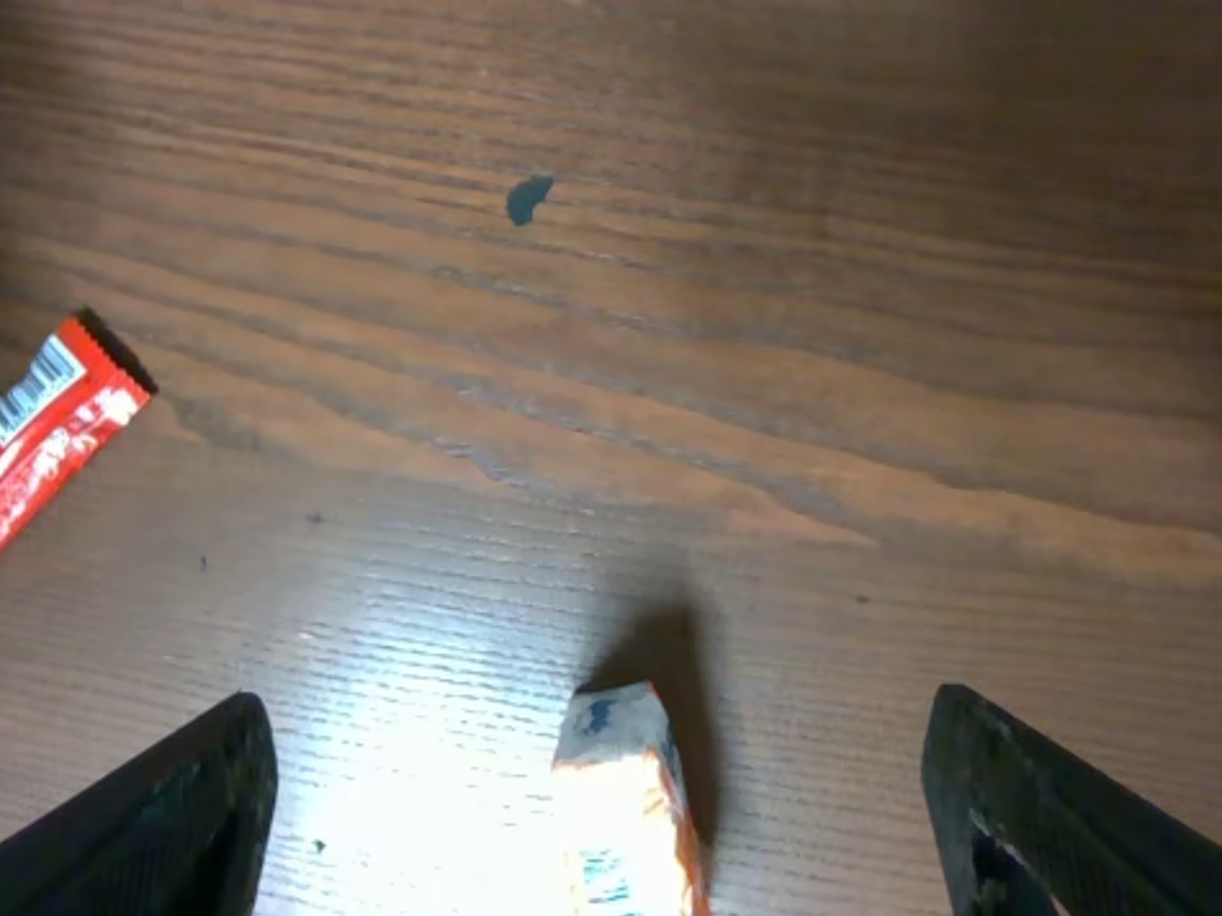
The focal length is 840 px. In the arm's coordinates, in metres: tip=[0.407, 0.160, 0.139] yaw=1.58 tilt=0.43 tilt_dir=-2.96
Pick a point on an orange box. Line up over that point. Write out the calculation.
Orange box: at (634, 811)
Going straight down, the gripper lands at: (627, 579)
Error right in the picture ≈ 0.004 m
Error up in the picture ≈ -0.045 m
Picture right, in the arm's axes = (cos(yaw), sin(yaw)) = (cos(1.58), sin(1.58)) = (-0.009, 1.000)
Picture up, in the arm's axes = (-sin(yaw), cos(yaw)) = (-1.000, -0.009)
Move = error right × picture right + error up × picture up = 0.004 × (-0.009, 1.000) + (-0.045) × (-1.000, -0.009) = (0.045, 0.004) m
New position = tip + move = (0.407, 0.160) + (0.045, 0.004) = (0.452, 0.164) m
Length of the move = √(0.045² + 0.004²) = 0.045 m
Lined up before moving (within 0.02 m)? 0.045 ≥ 0.02, so no
